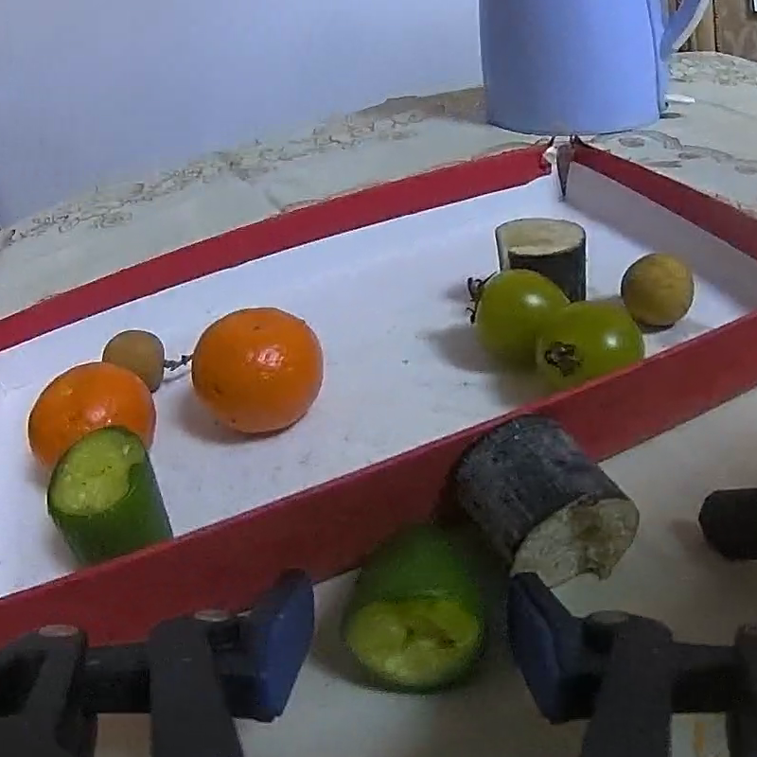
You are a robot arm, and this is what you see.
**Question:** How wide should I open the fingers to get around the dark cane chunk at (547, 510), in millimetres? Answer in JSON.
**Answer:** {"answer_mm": 32}

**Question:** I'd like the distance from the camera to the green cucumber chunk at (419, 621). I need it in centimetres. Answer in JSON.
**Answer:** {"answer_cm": 13.8}

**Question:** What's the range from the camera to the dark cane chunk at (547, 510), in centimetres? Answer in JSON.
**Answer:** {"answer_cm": 15.1}

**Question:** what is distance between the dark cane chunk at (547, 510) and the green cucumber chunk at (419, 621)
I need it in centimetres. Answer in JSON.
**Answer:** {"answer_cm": 3.7}

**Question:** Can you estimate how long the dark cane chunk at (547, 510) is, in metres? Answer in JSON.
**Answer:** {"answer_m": 0.048}

